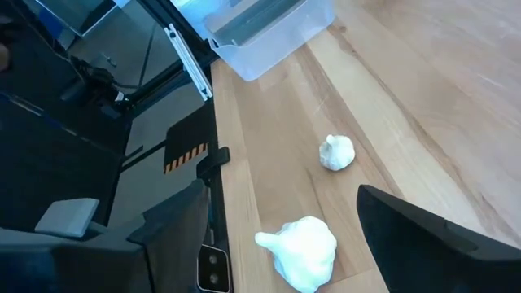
the large garlic bulb located at 301,247 forward separation from the gripper tips along the gripper's pointing direction (centimeters) = 6.7
up-down alignment to the large garlic bulb located at 301,247, tool frame (centimeters; positive means up) = -8.7
jaw tips to the small garlic bulb located at 335,152 forward along the tool axis (centimeters) = 14.3
the small garlic bulb located at 335,152 left/right of gripper = right
the large garlic bulb located at 301,247 horizontal offset from tool tip (centimeters; positive means right) = 2.0
